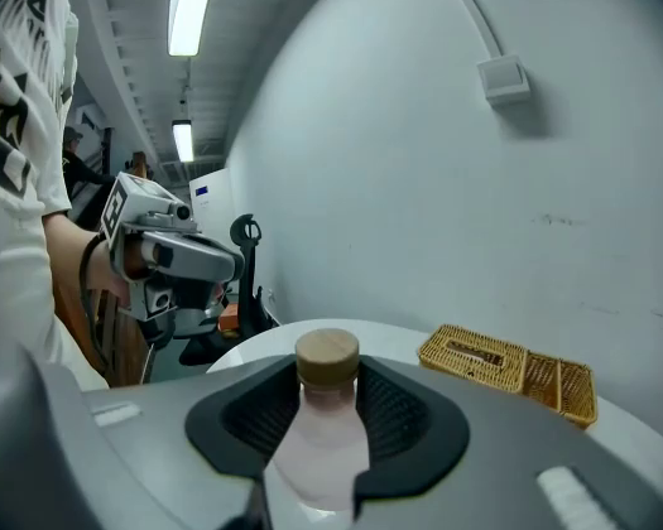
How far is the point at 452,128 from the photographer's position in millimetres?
330

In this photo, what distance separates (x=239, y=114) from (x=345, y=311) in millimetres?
2270

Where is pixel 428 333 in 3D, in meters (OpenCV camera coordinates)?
(0.281, 0.199, 0.502)

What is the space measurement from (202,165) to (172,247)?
4086 millimetres

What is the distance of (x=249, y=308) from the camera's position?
101.3cm

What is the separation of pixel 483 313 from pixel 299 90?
1148 millimetres

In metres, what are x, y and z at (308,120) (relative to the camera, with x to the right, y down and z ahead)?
(-0.101, -0.649, 0.733)

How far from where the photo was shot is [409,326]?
56.6cm

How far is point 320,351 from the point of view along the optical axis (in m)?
0.096

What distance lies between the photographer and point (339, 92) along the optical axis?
1.816 ft

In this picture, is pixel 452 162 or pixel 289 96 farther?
pixel 289 96

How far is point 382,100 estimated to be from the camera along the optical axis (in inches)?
17.38

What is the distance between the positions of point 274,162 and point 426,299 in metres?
1.159

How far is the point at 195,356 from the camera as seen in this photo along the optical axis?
0.937 metres

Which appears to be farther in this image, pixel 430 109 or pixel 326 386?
pixel 430 109

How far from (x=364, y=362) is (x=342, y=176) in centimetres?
67.8

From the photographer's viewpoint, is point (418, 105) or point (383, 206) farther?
point (383, 206)

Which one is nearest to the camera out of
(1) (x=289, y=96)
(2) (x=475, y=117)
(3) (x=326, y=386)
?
(3) (x=326, y=386)

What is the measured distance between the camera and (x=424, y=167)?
0.415 metres

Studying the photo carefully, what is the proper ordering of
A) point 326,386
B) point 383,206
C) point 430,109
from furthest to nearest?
1. point 383,206
2. point 430,109
3. point 326,386

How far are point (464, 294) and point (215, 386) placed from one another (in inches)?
20.00

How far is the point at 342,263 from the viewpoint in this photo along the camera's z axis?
779mm

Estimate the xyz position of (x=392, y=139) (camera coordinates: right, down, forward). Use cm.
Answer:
(16.9, -34.9, 46.2)
